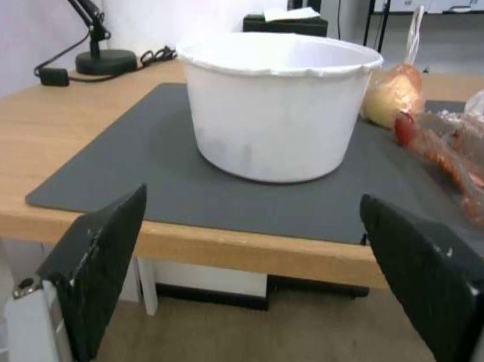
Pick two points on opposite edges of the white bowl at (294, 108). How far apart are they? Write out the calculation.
Real size ≈ 17.9 cm
Opposite edges: (190, 105), (358, 110)
Size in pixels = √((358 − 190)² + (110 − 105)²) = 168 px
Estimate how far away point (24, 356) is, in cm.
6.1
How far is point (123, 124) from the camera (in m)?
0.422
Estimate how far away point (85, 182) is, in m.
0.300
